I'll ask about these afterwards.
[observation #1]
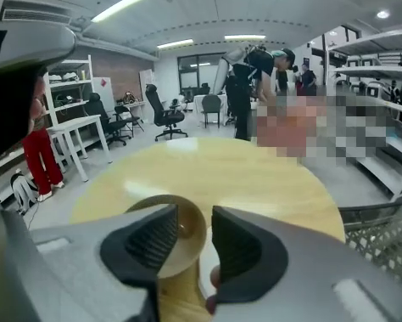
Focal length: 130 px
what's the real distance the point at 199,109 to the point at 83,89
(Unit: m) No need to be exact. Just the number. 2.7
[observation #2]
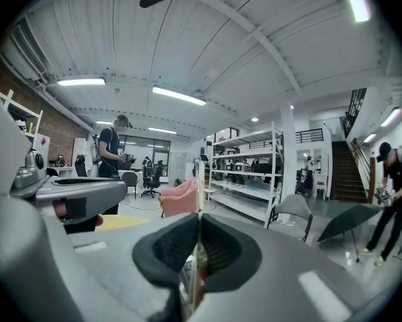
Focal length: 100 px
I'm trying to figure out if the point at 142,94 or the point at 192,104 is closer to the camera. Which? point at 142,94
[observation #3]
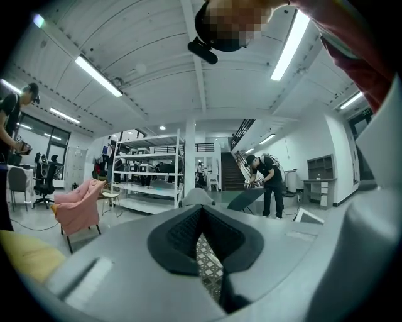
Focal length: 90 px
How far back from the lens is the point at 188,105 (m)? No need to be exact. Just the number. 2.5
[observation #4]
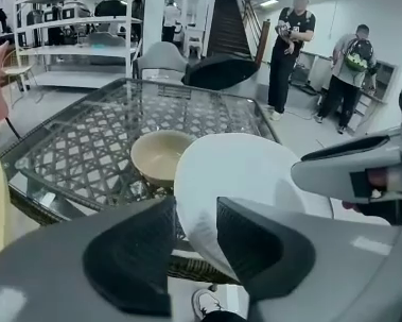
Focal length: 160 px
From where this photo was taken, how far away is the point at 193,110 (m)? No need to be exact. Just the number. 0.5
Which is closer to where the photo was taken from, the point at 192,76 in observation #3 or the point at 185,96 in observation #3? point at 192,76 in observation #3
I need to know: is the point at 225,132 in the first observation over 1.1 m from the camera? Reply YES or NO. YES
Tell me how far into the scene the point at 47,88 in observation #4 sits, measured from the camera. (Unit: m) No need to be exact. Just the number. 1.7
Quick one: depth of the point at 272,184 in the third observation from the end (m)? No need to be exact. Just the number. 1.5
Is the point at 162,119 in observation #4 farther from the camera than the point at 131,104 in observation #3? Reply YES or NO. NO
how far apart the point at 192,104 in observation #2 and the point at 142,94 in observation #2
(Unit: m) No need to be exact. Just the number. 1.4
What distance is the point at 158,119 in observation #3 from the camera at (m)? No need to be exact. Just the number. 2.7
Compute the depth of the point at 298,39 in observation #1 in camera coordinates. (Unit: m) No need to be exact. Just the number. 2.4
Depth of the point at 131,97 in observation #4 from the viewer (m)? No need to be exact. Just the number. 0.5
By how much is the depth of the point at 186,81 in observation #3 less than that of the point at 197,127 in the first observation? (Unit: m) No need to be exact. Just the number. 1.5
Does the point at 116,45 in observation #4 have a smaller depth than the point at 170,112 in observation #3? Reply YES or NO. YES
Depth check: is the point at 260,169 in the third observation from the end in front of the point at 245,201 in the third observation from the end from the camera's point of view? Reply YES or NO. YES
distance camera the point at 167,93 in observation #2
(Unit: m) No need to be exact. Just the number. 1.8
